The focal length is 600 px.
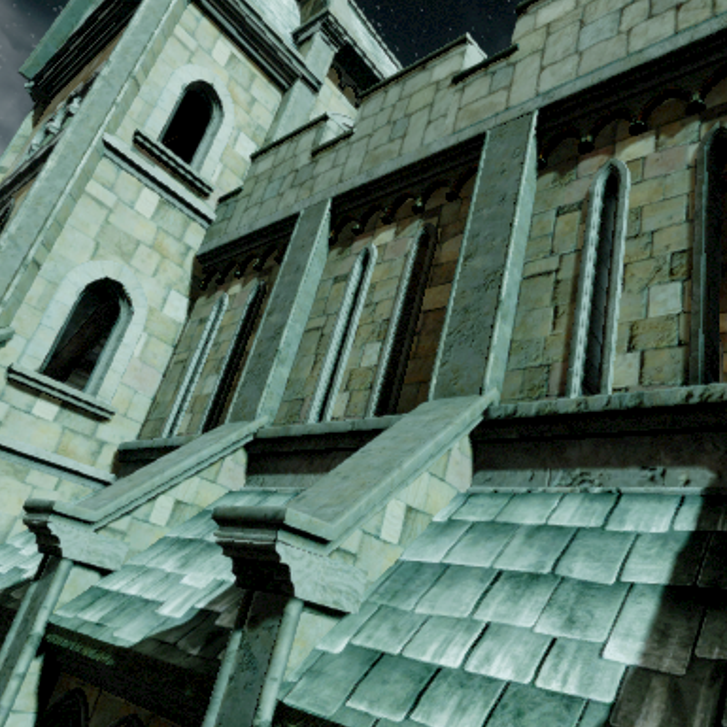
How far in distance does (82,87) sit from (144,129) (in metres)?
2.74

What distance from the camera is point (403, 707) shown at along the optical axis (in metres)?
2.88

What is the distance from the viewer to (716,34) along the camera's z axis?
16.9ft

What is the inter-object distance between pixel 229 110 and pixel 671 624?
38.8 feet

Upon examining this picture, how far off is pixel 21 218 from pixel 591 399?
8484 millimetres

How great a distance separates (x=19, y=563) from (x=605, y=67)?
27.4 ft

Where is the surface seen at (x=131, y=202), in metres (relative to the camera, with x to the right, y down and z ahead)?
(-3.69, -2.58, 10.43)

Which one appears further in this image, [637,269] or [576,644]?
[637,269]

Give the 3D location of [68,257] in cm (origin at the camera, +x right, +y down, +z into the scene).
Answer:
(-430, -154, 963)

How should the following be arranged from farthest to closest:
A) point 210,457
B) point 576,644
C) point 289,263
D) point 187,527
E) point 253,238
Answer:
point 253,238
point 289,263
point 210,457
point 187,527
point 576,644

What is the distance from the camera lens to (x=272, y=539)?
3395 millimetres

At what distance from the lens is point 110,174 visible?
10.3 metres

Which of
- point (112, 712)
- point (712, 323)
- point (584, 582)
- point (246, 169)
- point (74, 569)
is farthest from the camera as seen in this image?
point (246, 169)

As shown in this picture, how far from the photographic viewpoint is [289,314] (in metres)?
7.82

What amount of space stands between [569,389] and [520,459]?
69 cm

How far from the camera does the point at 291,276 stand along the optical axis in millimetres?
8297

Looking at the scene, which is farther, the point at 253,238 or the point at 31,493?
the point at 253,238

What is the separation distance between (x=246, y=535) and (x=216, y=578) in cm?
169

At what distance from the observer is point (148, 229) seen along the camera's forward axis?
416 inches

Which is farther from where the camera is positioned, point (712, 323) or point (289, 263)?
point (289, 263)

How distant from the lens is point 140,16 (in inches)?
437

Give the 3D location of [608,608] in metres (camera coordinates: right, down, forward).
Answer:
(1.26, 1.25, 2.91)

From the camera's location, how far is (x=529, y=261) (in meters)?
5.74
